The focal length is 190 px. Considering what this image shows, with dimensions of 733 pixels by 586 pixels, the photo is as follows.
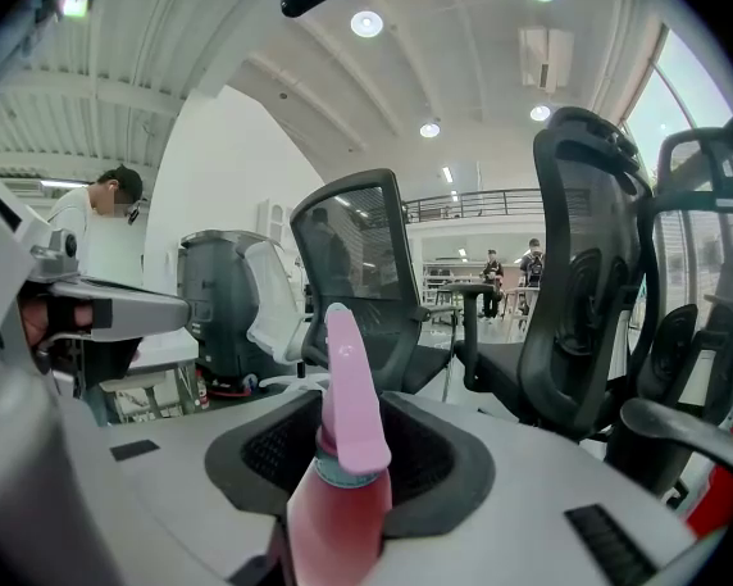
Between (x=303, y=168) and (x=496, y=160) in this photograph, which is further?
(x=496, y=160)

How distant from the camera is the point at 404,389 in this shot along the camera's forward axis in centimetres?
49.4

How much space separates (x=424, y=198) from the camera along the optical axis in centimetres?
527.1

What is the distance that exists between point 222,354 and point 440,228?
512.5 centimetres

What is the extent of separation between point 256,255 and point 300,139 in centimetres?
614.3

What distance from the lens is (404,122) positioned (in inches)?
175.90

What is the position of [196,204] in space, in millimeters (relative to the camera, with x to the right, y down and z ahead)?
(-1510, -822, 1292)

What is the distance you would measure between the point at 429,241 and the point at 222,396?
5.408 metres

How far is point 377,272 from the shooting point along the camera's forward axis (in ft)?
1.725

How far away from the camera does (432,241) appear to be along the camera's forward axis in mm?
5145

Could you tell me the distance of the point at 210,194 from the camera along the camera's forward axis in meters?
1.499

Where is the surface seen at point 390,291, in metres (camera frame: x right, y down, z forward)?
(0.064, -0.004, 0.520)

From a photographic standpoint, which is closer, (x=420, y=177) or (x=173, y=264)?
(x=173, y=264)

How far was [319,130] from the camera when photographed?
4717mm

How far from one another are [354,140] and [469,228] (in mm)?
4303

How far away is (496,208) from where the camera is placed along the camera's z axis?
13.376ft

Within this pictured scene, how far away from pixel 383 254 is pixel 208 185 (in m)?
2.099

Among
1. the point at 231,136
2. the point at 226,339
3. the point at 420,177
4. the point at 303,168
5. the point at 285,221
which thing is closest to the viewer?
the point at 226,339

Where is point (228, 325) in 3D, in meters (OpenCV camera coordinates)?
(-0.816, 0.189, 0.980)

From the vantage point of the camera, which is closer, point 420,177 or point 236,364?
point 236,364

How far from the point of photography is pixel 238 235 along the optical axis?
1.037 m

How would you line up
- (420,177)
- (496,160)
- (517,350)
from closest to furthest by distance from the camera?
(517,350) < (496,160) < (420,177)

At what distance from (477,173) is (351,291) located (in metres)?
5.618
